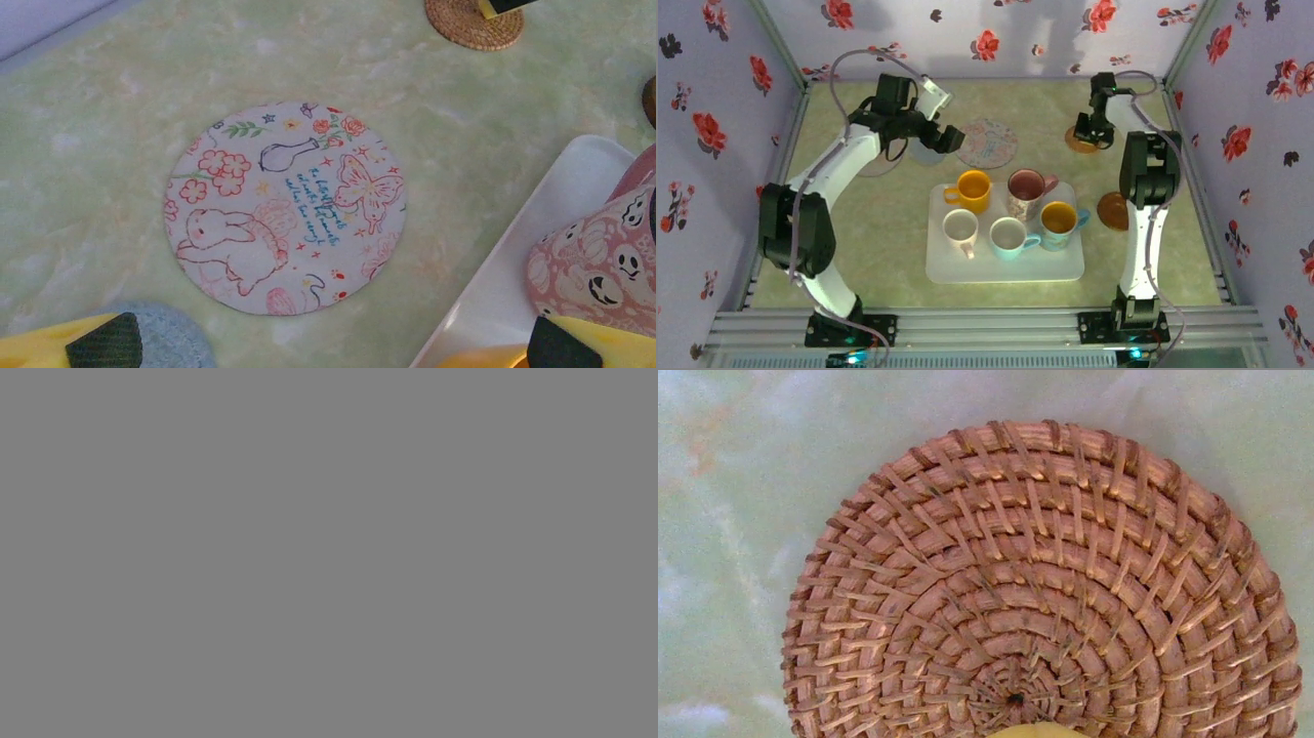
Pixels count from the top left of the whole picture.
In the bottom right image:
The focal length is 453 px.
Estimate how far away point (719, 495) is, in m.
0.097
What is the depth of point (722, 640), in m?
0.105
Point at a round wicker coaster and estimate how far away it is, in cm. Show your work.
Position in the image: (1036, 592)
Edge pixels: (791, 605), (1295, 632)
Size in the image = sqrt((1295 - 791)**2 + (632 - 605)**2) = 505 px
Physical size ~ 9.8 cm
Distance from the camera = focal length * physical size / size in the image = 453 * 9.8 / 505 = 8.8 cm
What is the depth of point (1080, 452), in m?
0.079
